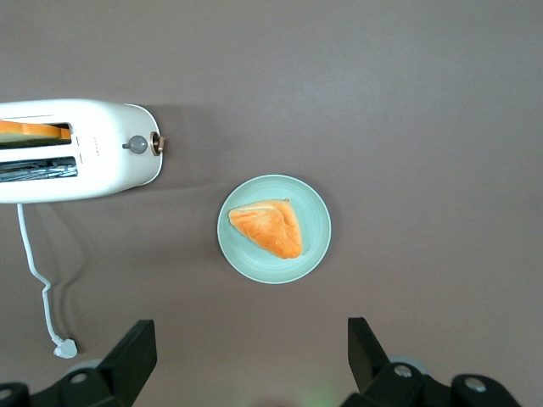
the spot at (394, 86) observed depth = 0.546 metres.
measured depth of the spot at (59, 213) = 0.592 metres.
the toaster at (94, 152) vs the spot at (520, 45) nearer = The toaster at (94, 152).
